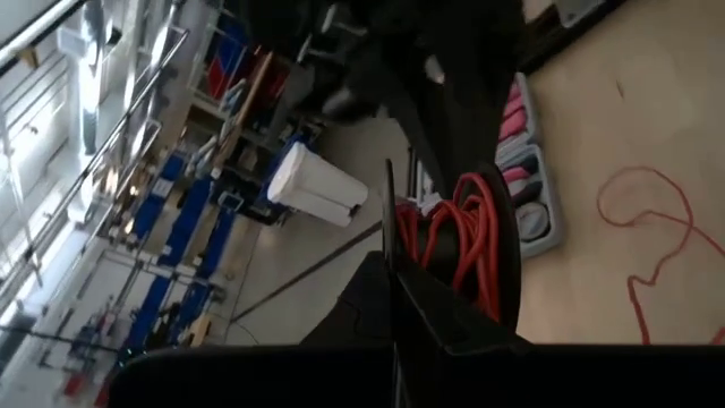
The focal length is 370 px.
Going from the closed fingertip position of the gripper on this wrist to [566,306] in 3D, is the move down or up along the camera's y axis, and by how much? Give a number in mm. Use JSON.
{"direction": "down", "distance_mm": 68}

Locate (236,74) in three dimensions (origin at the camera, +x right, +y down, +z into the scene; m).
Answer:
(-1.534, -1.585, 4.353)

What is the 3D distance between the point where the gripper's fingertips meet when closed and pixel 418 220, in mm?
22

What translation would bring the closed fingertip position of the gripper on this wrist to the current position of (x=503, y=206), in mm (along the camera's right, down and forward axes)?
(35, -19, 9)

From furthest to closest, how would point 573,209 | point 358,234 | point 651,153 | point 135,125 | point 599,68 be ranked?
point 135,125 → point 358,234 → point 599,68 → point 573,209 → point 651,153

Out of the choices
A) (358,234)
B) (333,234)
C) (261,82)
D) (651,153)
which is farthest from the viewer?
(261,82)

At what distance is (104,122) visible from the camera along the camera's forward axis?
189.76 inches

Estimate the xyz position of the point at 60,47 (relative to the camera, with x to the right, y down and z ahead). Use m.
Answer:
(-3.194, -1.681, 3.808)

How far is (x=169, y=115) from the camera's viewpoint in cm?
507.5

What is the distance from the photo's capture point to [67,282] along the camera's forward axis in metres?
4.46

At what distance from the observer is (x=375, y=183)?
2671mm

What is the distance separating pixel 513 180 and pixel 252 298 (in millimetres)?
4147

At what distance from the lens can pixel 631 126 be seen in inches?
13.33

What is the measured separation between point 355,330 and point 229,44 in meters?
4.92

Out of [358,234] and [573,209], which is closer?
[573,209]

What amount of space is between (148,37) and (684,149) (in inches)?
232.19

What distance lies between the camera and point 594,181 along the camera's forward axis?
34.7cm

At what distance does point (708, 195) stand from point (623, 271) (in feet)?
0.26

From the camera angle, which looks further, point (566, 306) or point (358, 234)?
point (358, 234)

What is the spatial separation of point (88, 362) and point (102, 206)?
203.3cm

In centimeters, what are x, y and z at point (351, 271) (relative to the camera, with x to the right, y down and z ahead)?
(-8.7, 42.5, 242.9)

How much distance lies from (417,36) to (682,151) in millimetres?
265

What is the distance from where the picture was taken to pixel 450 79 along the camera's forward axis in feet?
0.51

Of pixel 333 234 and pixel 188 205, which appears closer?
pixel 333 234

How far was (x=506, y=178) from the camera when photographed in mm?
419

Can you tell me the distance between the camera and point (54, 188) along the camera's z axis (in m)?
4.68

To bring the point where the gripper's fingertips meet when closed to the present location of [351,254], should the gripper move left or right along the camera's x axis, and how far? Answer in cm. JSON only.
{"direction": "left", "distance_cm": 10.0}
